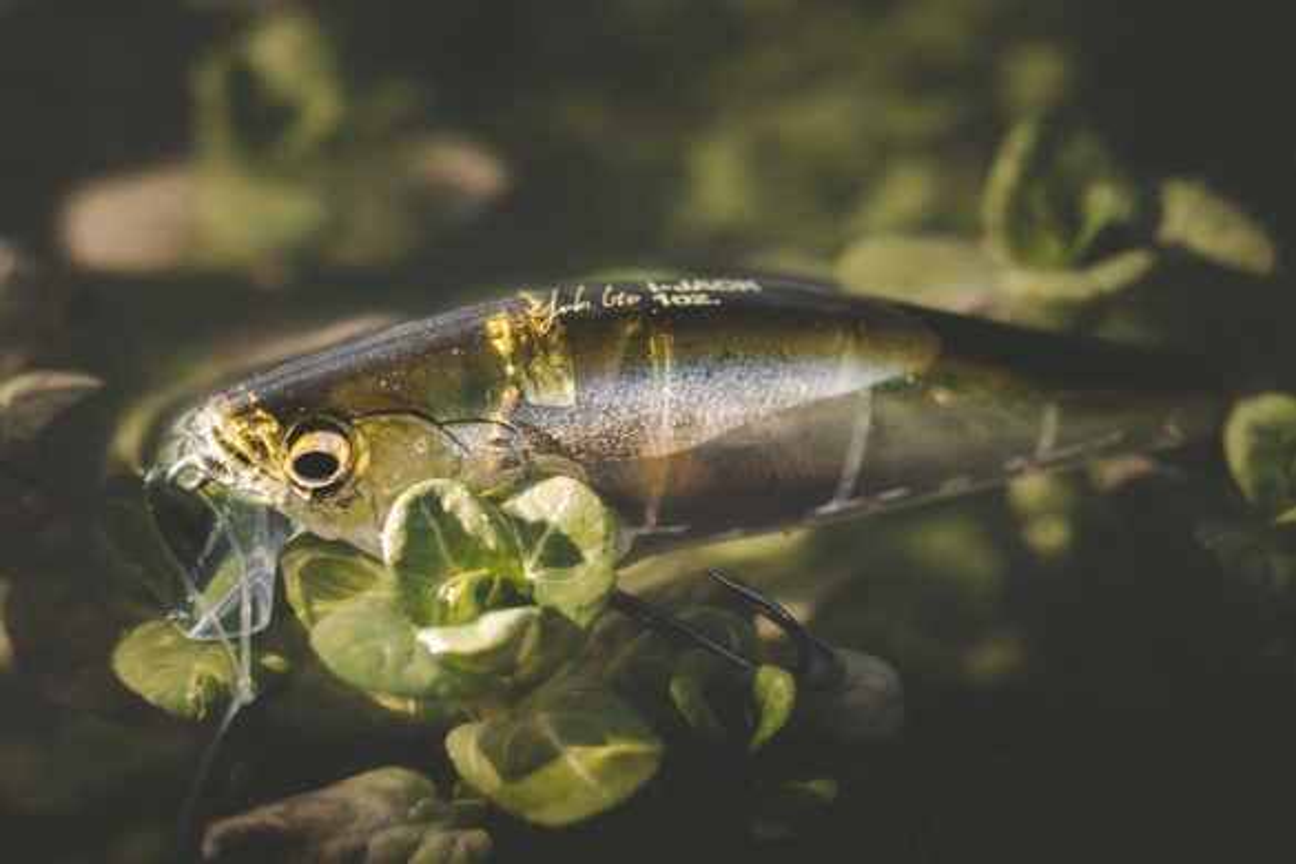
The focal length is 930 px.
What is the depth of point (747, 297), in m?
0.109
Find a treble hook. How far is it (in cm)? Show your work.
Location: (716, 648)
Opposite edges: (612, 601), (829, 650)
Span in pixels = √((829 - 612)² + (650 - 601)²) = 222 px
Physical span ≈ 2.6 cm
Distance from the camera = focal length × physical span / span in pixels = 930 × 2.6 / 222 = 10.9 cm
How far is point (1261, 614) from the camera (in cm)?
11.6
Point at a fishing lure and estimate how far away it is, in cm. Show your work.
Location: (679, 413)
Opposite edges: (182, 439), (1210, 386)
Span in pixels = √((1210 - 182)² + (439 - 386)²) = 1029 px
Physical span ≈ 12.0 cm
Distance from the camera = focal length × physical span / span in pixels = 930 × 12.0 / 1029 = 10.8 cm
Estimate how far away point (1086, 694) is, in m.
0.113
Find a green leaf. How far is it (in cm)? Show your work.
Location: (559, 754)
Opposite edges: (455, 765), (661, 743)
Span in pixels = √((661 - 455)² + (765 - 743)²) = 207 px
Physical span ≈ 2.0 cm
Distance from the camera = focal length × physical span / span in pixels = 930 × 2.0 / 207 = 9.0 cm
